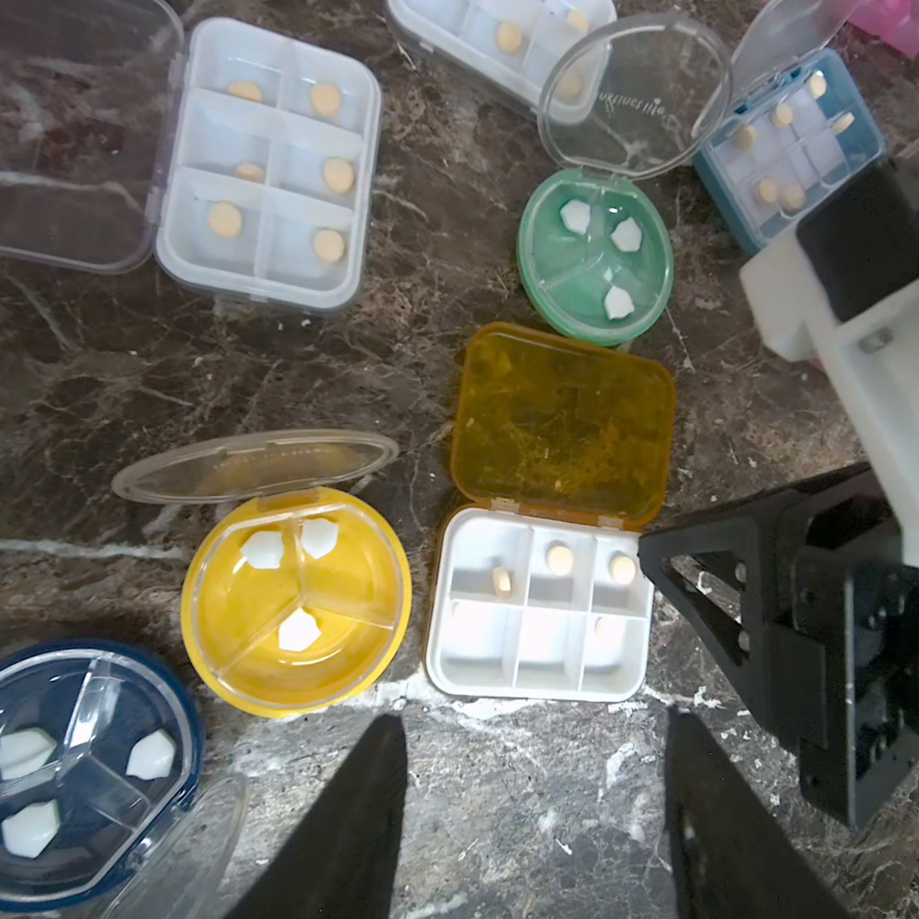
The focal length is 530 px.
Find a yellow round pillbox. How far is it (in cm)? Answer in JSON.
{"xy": [297, 598], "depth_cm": 19.6}
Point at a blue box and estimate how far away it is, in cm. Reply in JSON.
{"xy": [790, 148], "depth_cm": 28.5}
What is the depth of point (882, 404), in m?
0.130
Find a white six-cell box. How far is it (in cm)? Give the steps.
Pixel: (270, 161)
Opposite edges: (249, 296), (297, 40)
Apparent span = √((297 - 249)² + (296 - 40)²) = 260 px
Physical span ≈ 9.5 cm
Depth = focal length · physical span / apparent span = 530 · 9.5 / 260 = 19.4 cm
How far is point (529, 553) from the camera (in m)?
0.215
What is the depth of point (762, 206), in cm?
27.9
